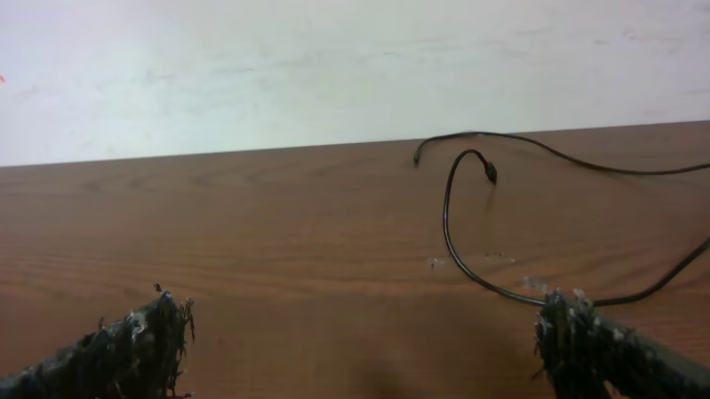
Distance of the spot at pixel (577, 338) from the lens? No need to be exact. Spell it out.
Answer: three inches
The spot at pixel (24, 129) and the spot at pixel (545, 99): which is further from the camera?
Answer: the spot at pixel (24, 129)
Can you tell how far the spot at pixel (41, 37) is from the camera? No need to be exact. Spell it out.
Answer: twenty-three inches
